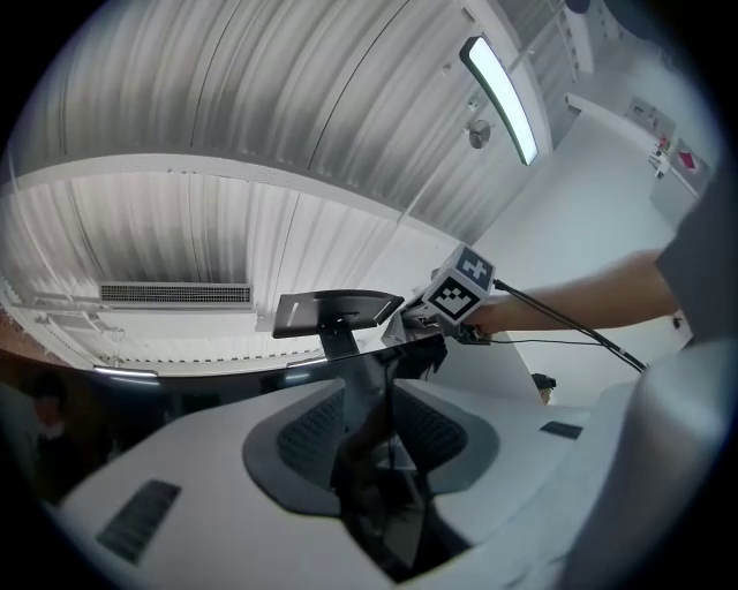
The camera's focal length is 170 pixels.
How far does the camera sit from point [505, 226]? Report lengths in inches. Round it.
Approximately 79 inches.
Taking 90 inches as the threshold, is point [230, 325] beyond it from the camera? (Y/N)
N.
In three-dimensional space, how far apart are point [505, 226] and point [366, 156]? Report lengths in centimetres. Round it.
I'd say 219 centimetres.
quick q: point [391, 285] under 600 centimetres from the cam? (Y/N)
Y.
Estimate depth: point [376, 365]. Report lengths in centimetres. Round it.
I'd say 21 centimetres.
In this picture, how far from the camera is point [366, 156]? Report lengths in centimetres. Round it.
Around 110 centimetres.
